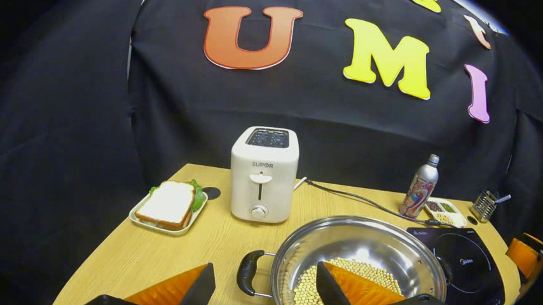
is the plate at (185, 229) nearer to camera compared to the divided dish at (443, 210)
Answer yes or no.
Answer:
Yes.
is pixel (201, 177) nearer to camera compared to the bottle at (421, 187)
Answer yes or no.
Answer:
No.
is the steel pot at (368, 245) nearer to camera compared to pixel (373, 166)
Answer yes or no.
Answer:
Yes.
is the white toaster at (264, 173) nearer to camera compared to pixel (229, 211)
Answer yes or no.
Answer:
Yes.
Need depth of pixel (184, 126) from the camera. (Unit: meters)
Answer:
It's roughly 0.616 m from the lens.
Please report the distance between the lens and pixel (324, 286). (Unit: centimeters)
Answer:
Somewhere near 10.8 cm.
